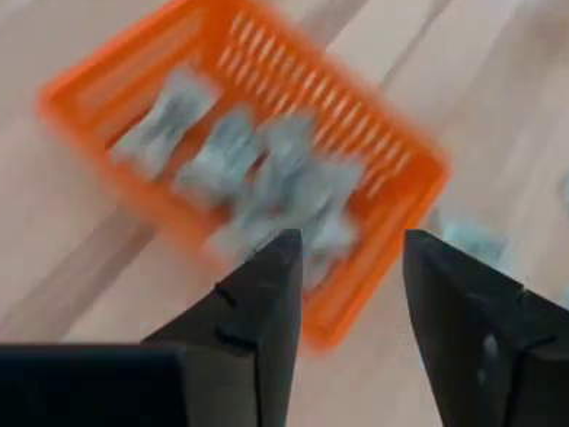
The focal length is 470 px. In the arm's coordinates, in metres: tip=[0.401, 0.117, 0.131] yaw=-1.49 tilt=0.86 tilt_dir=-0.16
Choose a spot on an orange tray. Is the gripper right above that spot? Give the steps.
Orange tray: at (217, 31)
Going straight down, the gripper lands at: (251, 330)
Offset right in the picture ≈ -0.033 m
Offset up in the picture ≈ 0.148 m
Picture right, in the arm's axes = (cos(yaw), sin(yaw)) = (cos(-1.49), sin(-1.49)) = (0.081, -0.997)
Picture up, in the arm's axes = (-sin(yaw), cos(yaw)) = (0.997, 0.081)
Move = offset right * picture right + offset up * picture up = -0.033 * (0.081, -0.997) + 0.148 * (0.997, 0.081) = (0.145, 0.045) m
New position = tip + move = (0.401, 0.117) + (0.145, 0.045) = (0.546, 0.162) m
Distance to move = sqrt(0.145^2 + 0.045^2) = 0.152 m
Lined up (within 0.02 m)? 0.152 >= 0.02, so no
